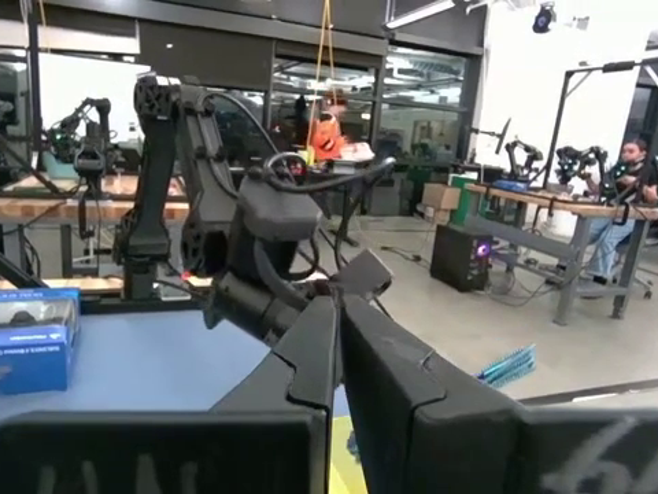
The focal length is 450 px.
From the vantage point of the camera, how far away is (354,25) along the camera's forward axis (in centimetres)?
458.1

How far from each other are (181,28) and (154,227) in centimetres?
409.3

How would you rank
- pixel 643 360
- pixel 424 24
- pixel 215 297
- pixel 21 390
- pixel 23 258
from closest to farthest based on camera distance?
pixel 215 297
pixel 21 390
pixel 23 258
pixel 643 360
pixel 424 24

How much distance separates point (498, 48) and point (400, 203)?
202.5cm

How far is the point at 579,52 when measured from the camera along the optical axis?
4474 mm

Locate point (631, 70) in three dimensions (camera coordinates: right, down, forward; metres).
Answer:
(2.456, -1.434, 3.729)

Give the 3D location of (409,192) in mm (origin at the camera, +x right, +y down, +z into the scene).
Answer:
(961, -657, 5466)

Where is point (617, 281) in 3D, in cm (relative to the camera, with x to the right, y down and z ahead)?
(211.3, 25.6, 337.7)

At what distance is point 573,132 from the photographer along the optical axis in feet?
12.70

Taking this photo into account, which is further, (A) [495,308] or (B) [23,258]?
(A) [495,308]

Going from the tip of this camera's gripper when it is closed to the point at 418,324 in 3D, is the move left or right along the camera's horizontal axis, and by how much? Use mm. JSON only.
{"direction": "right", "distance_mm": 553}

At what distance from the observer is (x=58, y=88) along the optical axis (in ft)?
11.15

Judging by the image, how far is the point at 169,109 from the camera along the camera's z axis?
1.609ft

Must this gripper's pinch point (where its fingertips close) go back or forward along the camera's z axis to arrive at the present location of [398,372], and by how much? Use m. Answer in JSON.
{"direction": "back", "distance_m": 0.041}

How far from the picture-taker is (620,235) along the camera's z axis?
10.474 ft

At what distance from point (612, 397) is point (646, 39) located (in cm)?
357.4

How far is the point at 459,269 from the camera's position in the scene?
3.58 metres

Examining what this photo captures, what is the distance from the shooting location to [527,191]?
3.42m

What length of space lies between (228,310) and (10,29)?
4108mm

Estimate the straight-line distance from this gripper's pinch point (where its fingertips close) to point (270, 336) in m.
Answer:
0.25

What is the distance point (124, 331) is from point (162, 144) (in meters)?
0.29

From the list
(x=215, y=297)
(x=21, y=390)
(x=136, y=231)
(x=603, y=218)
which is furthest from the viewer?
(x=603, y=218)

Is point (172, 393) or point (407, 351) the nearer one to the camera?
point (407, 351)

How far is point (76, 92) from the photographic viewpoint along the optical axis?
344.8 centimetres

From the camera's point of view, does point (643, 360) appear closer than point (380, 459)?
No

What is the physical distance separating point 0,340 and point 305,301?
0.37m

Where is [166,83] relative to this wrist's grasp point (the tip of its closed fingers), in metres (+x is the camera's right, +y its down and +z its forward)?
(-0.186, -0.200, 0.375)
